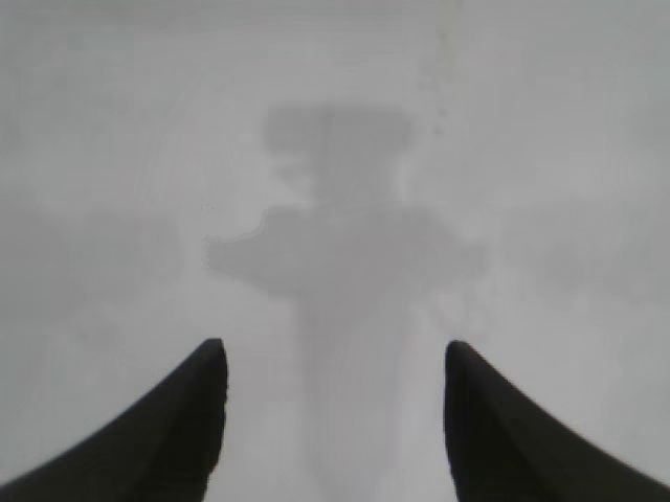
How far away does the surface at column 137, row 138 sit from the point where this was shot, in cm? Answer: Its depth is about 33.3 centimetres.
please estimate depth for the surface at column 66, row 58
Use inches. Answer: Depth: 12.8 inches.
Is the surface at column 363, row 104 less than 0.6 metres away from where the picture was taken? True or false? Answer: True.
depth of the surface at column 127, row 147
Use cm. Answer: 33.3 centimetres.
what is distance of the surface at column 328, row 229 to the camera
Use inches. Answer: Maybe 13.4 inches.
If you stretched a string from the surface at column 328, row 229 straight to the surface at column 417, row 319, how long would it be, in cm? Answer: Looks like 8.2 centimetres.
